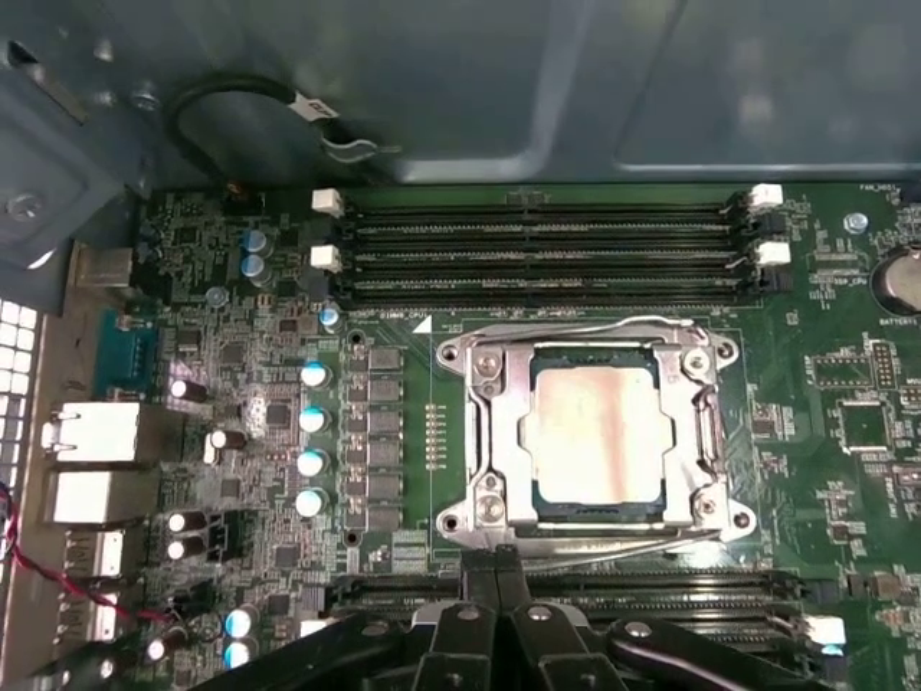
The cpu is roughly 2 inches across.
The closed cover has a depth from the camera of 7 inches.
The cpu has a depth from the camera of 7 inches.
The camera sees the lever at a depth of 7 inches.
